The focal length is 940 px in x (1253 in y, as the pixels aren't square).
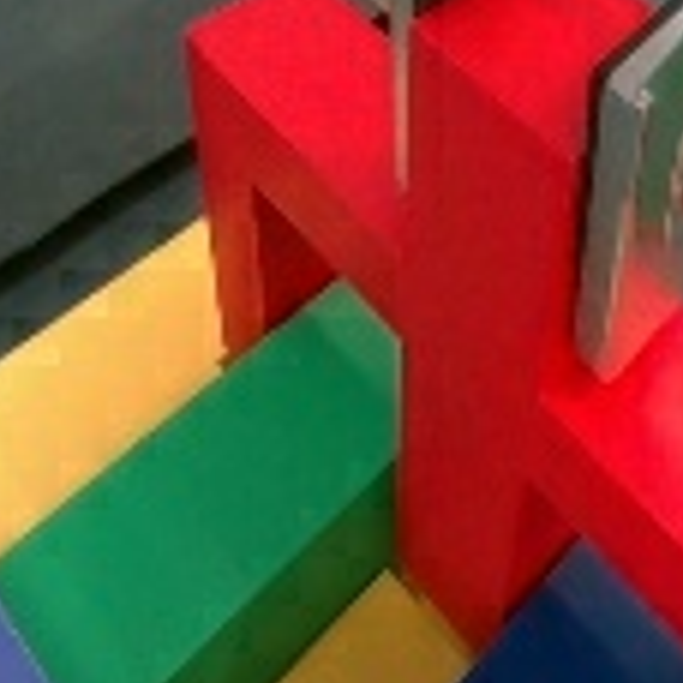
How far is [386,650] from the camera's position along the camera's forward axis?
199 millimetres

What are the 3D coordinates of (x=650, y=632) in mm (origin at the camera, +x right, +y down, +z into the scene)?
(57, 40, 166)

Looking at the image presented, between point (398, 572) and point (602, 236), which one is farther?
point (398, 572)

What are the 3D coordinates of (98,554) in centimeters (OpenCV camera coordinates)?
(-4.5, 3.0, 18.1)

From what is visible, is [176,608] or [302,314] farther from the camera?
[302,314]

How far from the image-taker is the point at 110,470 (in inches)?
7.52

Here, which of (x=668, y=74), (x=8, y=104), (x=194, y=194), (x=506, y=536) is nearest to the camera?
(x=668, y=74)

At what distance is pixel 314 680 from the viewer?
0.645ft

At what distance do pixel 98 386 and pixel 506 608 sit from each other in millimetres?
113

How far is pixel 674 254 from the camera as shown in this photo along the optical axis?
123mm

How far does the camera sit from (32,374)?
242 mm

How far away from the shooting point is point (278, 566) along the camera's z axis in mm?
178

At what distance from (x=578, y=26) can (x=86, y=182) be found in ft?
0.81

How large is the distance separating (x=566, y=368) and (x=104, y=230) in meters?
0.24

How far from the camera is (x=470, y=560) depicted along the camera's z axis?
0.586 ft

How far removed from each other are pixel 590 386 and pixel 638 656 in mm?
50

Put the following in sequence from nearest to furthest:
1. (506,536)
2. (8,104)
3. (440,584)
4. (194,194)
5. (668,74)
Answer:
(668,74)
(506,536)
(440,584)
(8,104)
(194,194)

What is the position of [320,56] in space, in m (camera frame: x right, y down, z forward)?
(-0.003, -0.040, 0.180)

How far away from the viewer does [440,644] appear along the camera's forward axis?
7.85 inches

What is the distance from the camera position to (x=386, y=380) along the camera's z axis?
201 mm

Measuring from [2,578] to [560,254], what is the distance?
0.12 m

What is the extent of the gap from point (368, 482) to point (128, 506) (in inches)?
1.81

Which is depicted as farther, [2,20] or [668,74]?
[2,20]
